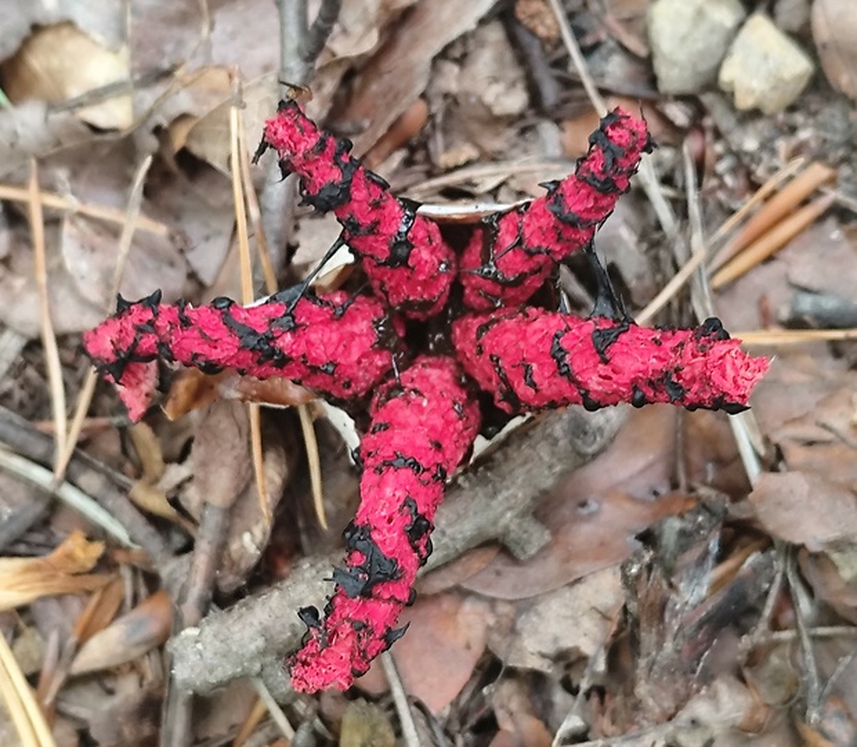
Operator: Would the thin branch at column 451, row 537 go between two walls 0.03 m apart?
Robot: Yes.
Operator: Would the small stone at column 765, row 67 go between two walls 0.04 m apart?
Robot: Yes.
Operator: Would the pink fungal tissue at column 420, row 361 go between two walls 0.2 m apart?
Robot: Yes.
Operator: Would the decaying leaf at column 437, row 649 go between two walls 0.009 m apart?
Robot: No.
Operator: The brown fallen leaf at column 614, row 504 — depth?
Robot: 270 mm.
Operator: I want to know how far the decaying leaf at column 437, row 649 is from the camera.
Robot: 266 mm.
